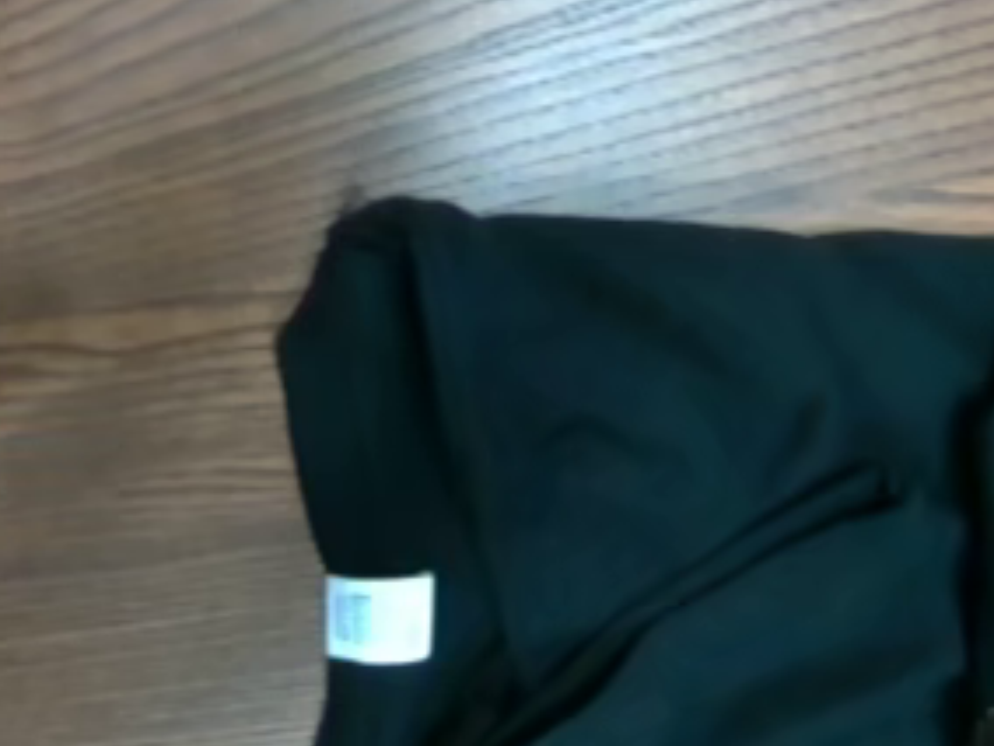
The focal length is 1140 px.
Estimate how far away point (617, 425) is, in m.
0.329
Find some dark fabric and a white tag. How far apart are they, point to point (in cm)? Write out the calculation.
Dark fabric: pixel (824, 492), depth ≈ 33.8 cm
White tag: pixel (372, 607), depth ≈ 34.3 cm
Difference in the image plane ≈ 13.9 cm
Depth difference = 34.3 − 33.8 = 0.5 cm
Total distance = √(difference in the image plane² + depth difference²) = √(13.9² + 0.5²) = 13.9 cm
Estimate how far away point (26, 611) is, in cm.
35.1
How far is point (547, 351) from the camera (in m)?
0.324
